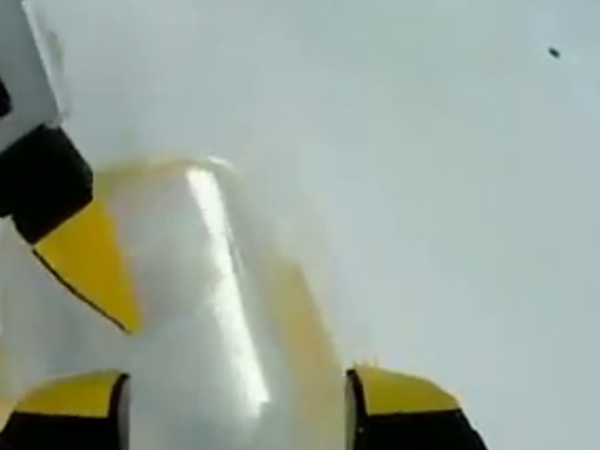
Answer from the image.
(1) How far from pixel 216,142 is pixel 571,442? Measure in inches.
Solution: 10.5 in
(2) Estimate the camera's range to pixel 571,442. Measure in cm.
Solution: 18.3 cm
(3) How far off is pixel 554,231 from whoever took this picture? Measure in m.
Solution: 0.234 m
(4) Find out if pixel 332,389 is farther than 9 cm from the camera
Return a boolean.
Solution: true
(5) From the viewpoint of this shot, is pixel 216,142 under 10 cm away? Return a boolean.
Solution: false
